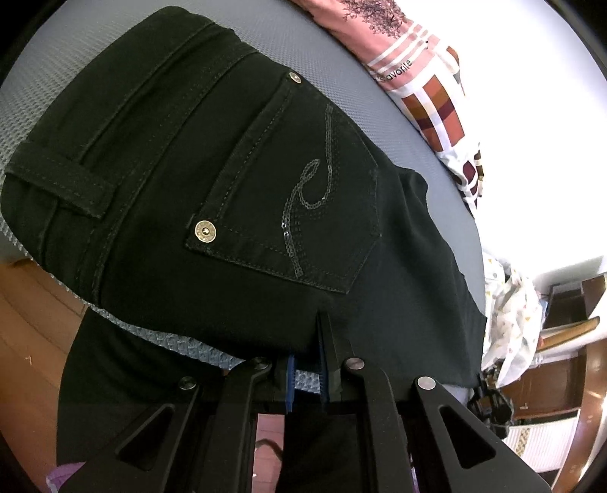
Q: Which is nearer to us in this shot, the point at [450, 369] or the point at [403, 241]? Answer in JSON.
A: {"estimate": "point at [403, 241]"}
Q: depth of the point at [283, 160]
[inches] Answer in JSON.
A: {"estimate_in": 4.7}
Q: quick q: the point at [353, 88] farther from cam than the point at [182, 300]? Answer in JSON.
A: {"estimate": true}
Q: Report the depth value at the point at [184, 251]. [inches] Answer in JSON.
A: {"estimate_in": 3.4}
Q: Roughly how far is the point at [182, 300] from the point at [450, 369] in the actual scene in inches? Answer in JSON.
A: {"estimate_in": 13.4}
Q: Tell me how far into the scene the point at [153, 207] sits, measured from the camera. [inches] Answer in JSON.
A: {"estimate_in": 3.1}
Q: Distance between the point at [353, 88] and the point at [403, 241] please
[inches] Answer in JSON.
A: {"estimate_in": 9.6}
